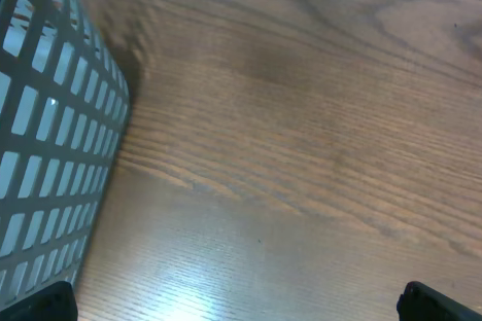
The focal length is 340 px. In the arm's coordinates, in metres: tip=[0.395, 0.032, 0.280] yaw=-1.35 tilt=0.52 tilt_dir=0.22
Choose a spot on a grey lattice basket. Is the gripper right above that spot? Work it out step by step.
Grey lattice basket: pixel (15, 92)
Going straight down, the gripper lands at: (232, 229)
Error right in the picture ≈ -0.111 m
Error up in the picture ≈ 0.084 m
Picture right, in the arm's axes = (cos(yaw), sin(yaw)) = (cos(-1.35), sin(-1.35)) = (0.219, -0.976)
Picture up, in the arm's axes = (-sin(yaw), cos(yaw)) = (0.976, 0.219)
Move = error right * picture right + error up * picture up = -0.111 * (0.219, -0.976) + 0.084 * (0.976, 0.219) = (0.058, 0.127) m
Goal = tip + move = (0.395, 0.032) + (0.058, 0.127) = (0.453, 0.159) m
Length of the move = sqrt(0.058^2 + 0.127^2) = 0.140 m
Lined up (within 0.02 m)? 0.140 >= 0.02, so no
